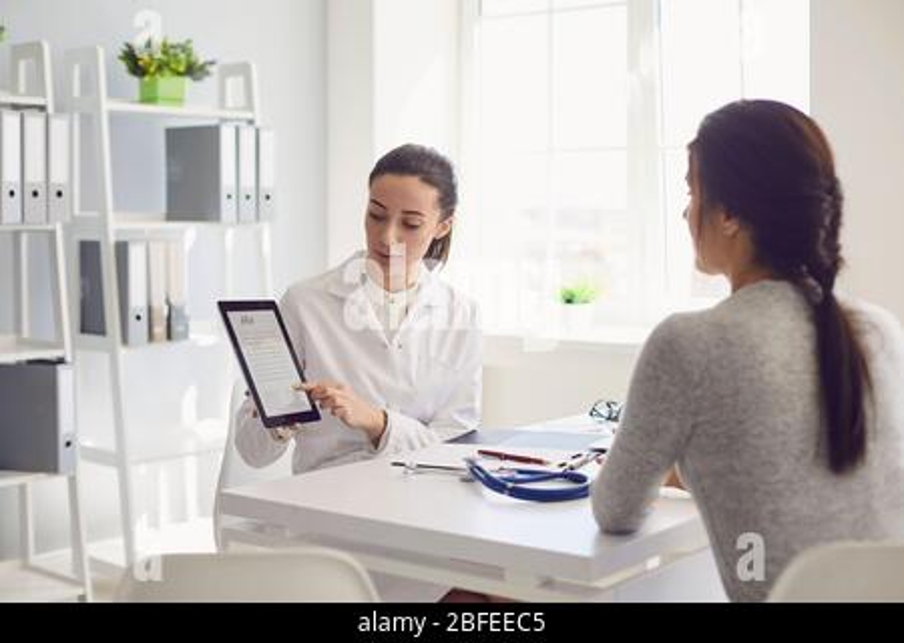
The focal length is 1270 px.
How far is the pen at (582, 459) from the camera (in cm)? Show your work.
Edges: (565, 467), (602, 451)
Real span parallel to the image plane ≈ 6.9 cm
Span in the image = √((602 − 565)² + (467 − 451)²) = 40 px
Depth = focal length × real span / span in the image = 1270 × 6.9 / 40 = 219.1 cm
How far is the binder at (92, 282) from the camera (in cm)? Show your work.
Edges: (92, 240), (93, 335)
Real span parallel to the image plane ≈ 28.3 cm
Span in the image = √((93 − 92)² + (335 − 240)²) = 95 px
Depth = focal length × real span / span in the image = 1270 × 28.3 / 95 = 378.3 cm
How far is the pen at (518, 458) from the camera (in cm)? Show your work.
Edges: (477, 450), (550, 463)
Real span parallel to the image plane ≈ 12.8 cm
Span in the image = √((550 − 477)² + (463 − 450)²) = 74 px
Depth = focal length × real span / span in the image = 1270 × 12.8 / 74 = 219.7 cm
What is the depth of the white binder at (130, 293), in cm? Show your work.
Edges: (130, 241), (136, 345)
Real span parallel to the image plane ≈ 30.4 cm
Span in the image = √((136 − 130)² + (345 − 241)²) = 104 px
Depth = focal length × real span / span in the image = 1270 × 30.4 / 104 = 371.2 cm
